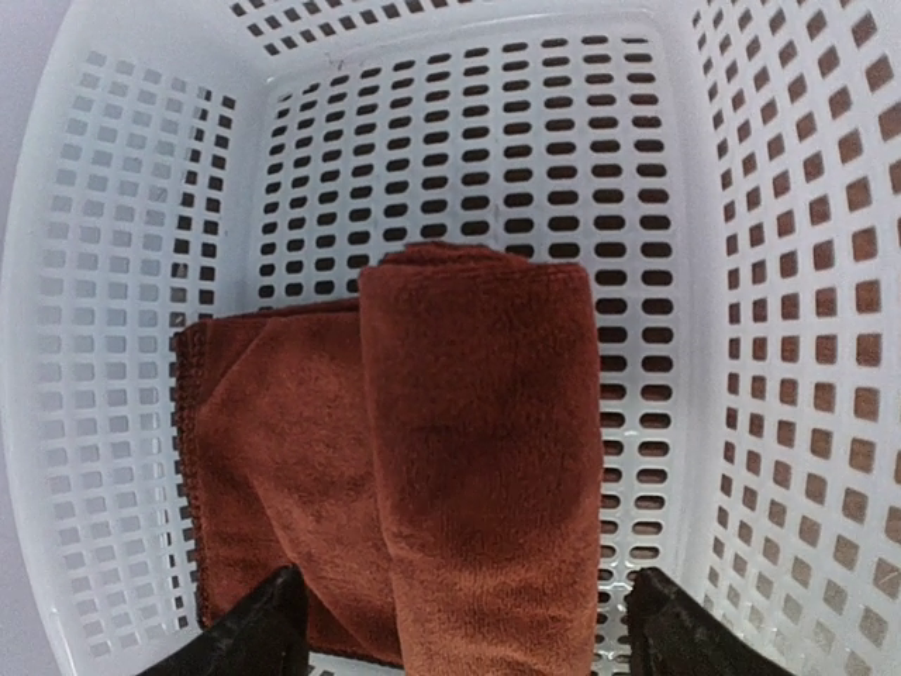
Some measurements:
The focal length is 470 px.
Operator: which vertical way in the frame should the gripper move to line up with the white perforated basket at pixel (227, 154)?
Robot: up
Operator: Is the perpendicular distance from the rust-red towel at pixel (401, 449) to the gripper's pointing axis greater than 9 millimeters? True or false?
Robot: true
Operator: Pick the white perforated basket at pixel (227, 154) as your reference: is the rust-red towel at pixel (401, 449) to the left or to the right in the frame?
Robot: right
